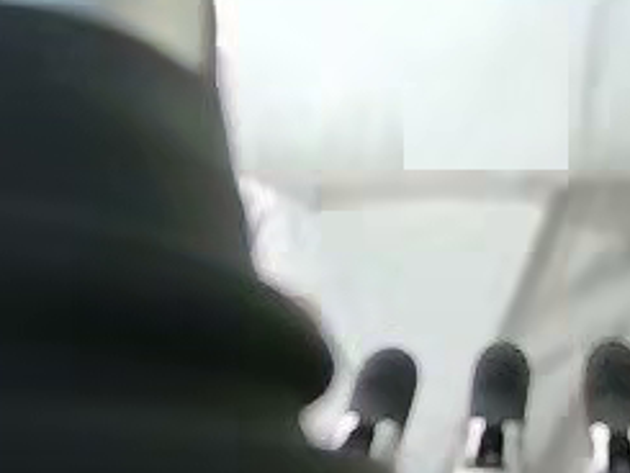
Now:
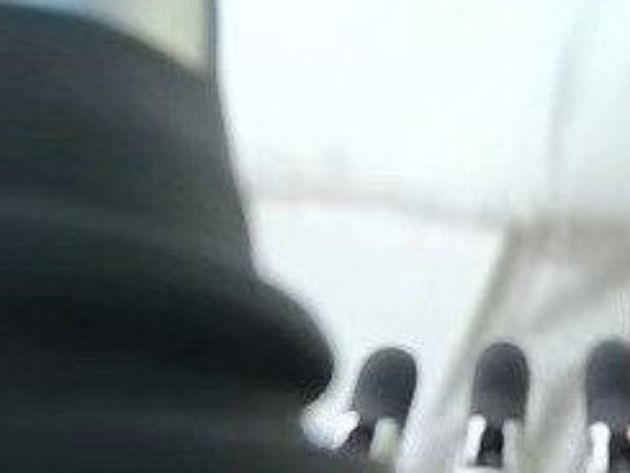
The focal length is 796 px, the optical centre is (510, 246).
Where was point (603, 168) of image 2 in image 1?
[629, 130]
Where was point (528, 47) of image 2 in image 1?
[563, 30]
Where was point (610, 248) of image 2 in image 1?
out of view
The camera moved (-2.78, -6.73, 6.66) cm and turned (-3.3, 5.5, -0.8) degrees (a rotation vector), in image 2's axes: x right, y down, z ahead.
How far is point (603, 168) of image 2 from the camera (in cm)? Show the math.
Same point in image 1: (629, 130)
Lens distortion: small
With the camera's turn undone = (629, 130) rotated by (3.3, -5.5, 0.8) degrees = (554, 85)
Parallax in y = 85 - 168 = -83 px
Pixels from centre = 85 - 246 = -161 px
Depth = (focal length * move down - pixels from centre * move ahead) / parallax = (796 * (-6.73) - (-161) * 6.66) / (-83) = (-5357.08 - (-1072.26)) / (-83) = -4284.82 / (-83) = 51.6 cm
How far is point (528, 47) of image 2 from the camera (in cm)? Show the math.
Same point in image 1: (563, 30)
Lens distortion: small
With the camera's turn undone = (563, 30) rotated by (3.3, -5.5, 0.8) degrees = (490, -19)
Parallax in y = -19 - 47 = -66 px
Pixels from centre = -19 - 246 = -265 px
Depth = (focal length * move down - pixels from centre * move ahead) / parallax = (796 * (-6.73) - (-265) * 6.66) / (-66) = (-5357.08 - (-1764.9)) / (-66) = -3592.18 / (-66) = 54.4 cm
